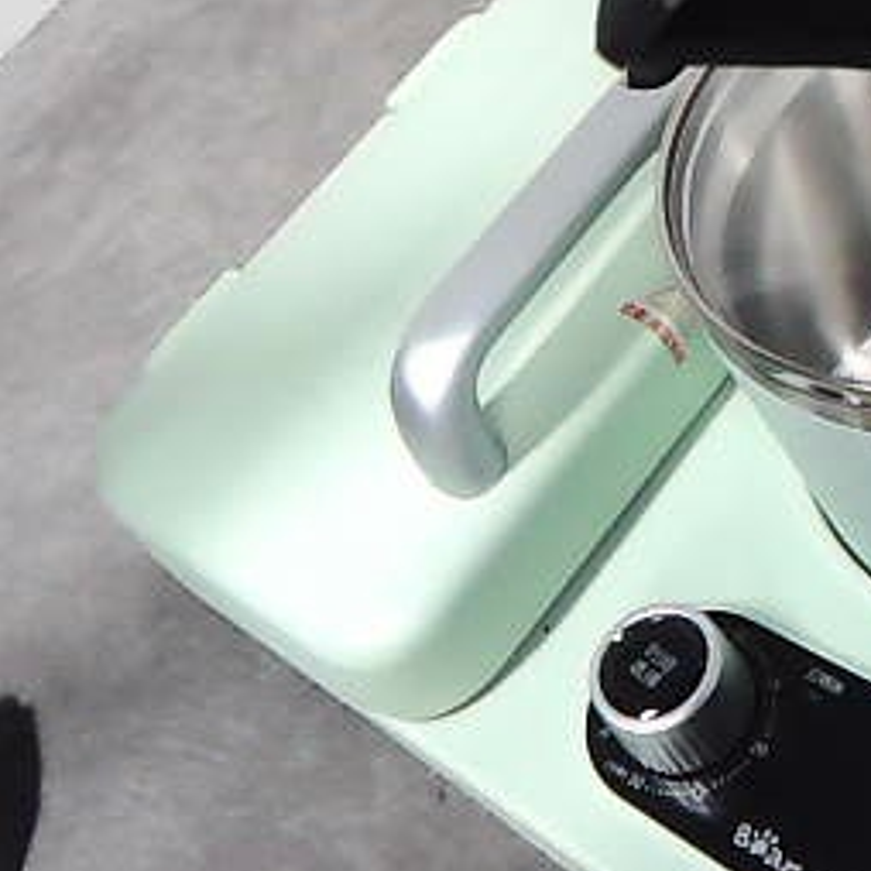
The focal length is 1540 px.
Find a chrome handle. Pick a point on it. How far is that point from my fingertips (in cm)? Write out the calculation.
Where the fingertips would meet: pixel (574, 743), depth ≈ 12.3 cm
Chrome handle: pixel (447, 430), depth ≈ 37.2 cm
Forward = object depth - fingertip depth = 37.2 - 12.3 = 24.9 cm
Right of the fingertips ≈ -2.9 cm
Down from the fingertips ≈ -1.6 cm
Distance = √(forward² + right² + down²) = √(24.9² + (-2.9)² + (-1.6)²) = 25.1 cm
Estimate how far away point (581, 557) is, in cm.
39.1
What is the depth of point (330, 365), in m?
0.438
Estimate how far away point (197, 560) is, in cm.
42.1
